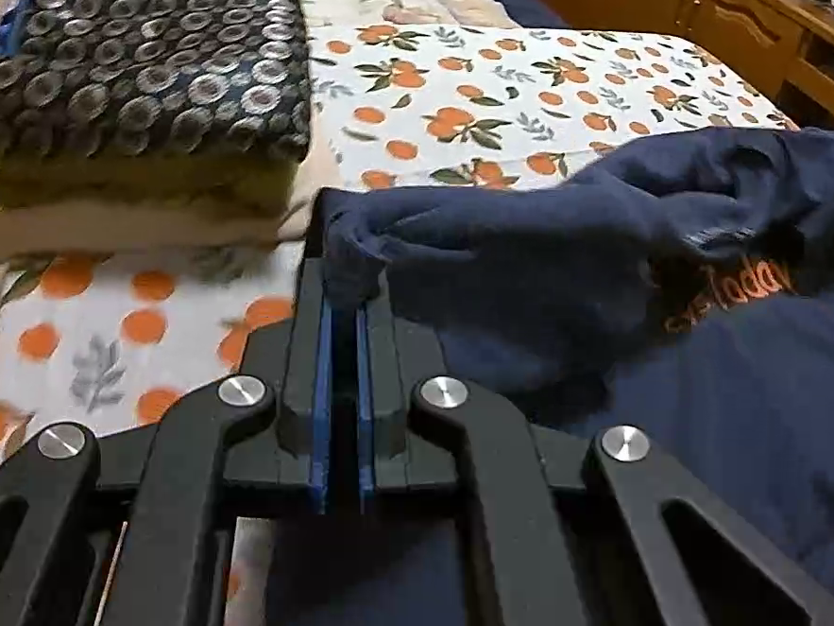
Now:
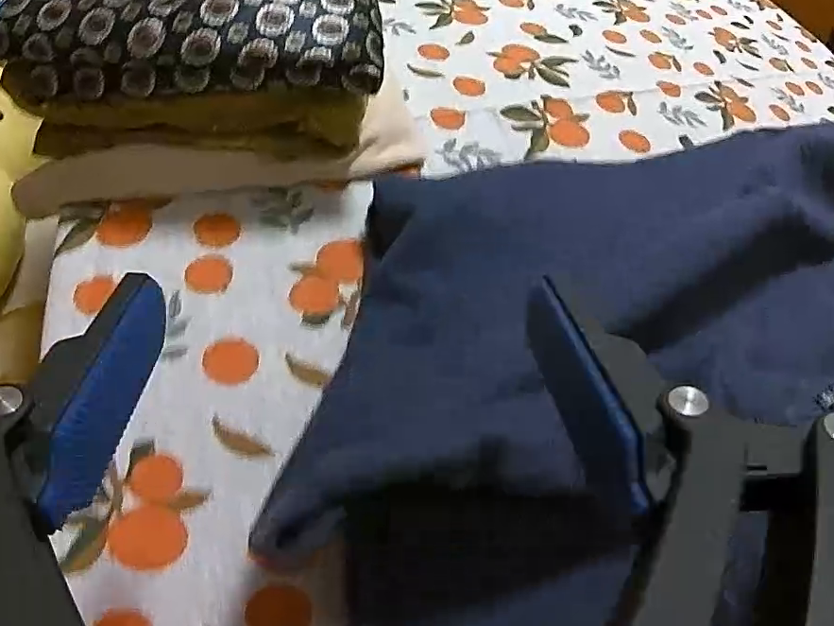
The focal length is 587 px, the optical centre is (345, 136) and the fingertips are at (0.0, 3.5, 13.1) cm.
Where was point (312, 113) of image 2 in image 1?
[243, 178]
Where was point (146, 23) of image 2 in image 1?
[89, 89]
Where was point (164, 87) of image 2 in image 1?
[106, 149]
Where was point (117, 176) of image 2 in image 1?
[62, 230]
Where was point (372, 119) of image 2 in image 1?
[303, 183]
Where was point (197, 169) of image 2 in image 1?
[136, 226]
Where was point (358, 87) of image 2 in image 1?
[287, 154]
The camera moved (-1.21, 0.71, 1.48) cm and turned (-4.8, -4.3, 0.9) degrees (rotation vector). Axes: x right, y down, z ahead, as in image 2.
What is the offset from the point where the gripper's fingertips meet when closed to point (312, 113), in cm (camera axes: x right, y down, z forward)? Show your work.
In image 1: (243, 178)
Lens distortion: small
With the camera's turn undone = (243, 178) rotated by (4.8, 4.3, -0.9) degrees = (288, 130)
Shift in x = 288 − 312 = -24 px
Pixels from centre = 288 − 345 = -57 px
Depth = (focal length × move right − pixels from centre × move ahead) ÷ shift = (587 × (-1.21) − (-57) × 1.48) ÷ (-24) = (-710.27 − (-84.36)) ÷ (-24) = -625.91 ÷ (-24) = 26.1 cm
Right of the camera = (x − centre x) × depth ÷ focal length = (312 − 345) × 26.1 ÷ 587 = -1.5 cm
Down from the camera = (y − centre y) × depth ÷ focal length = (113 − 136) × 26.1 ÷ 587 = -1.0 cm
Offset = (right, down, depth) − fingertips = (-1.5, -1.0, 26.1) − (0.0, 3.5, 13.1) = (-1.5, -4.5, 13.0) cm
Is that point where the fingertips would close? no
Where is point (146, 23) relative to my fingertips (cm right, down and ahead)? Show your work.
In image 1: (89, 89)
Lens distortion: too large to triangulate
Estimated depth ≈ 22.4 cm
Right of the camera ≈ -8.0 cm
Down from the camera ≈ -4.6 cm
Offset = (right, down, depth) − fingertips = (-8.0, -4.6, 22.4) − (0.0, 3.5, 13.1) = (-8.0, -8.1, 9.3) cm
Is that point where the fingertips would close? no
